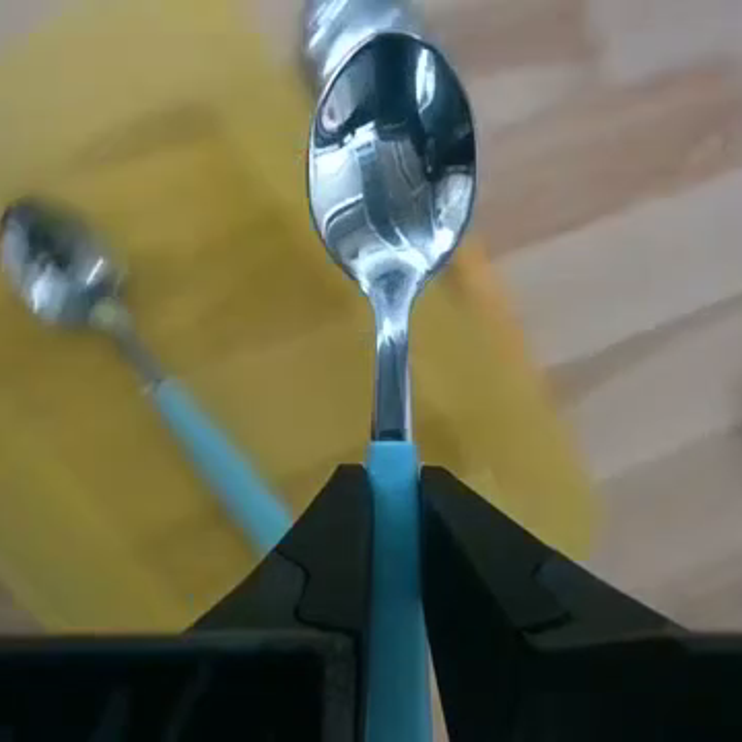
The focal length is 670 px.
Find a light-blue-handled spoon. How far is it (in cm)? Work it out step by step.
Position in the image: (62, 268)
Edge pixels: (7, 211), (284, 506)
Span in pixels = √((284 - 7)² + (506 - 211)²) = 405 px
Physical span ≈ 12.7 cm
Depth = focal length × physical span / span in pixels = 670 × 12.7 / 405 = 21.0 cm
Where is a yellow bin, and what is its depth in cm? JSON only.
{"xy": [135, 120], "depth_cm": 21.6}
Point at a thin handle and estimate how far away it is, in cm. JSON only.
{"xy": [250, 501], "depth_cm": 22.5}
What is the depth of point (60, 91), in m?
0.212
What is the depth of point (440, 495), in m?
0.091
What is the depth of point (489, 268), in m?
0.234
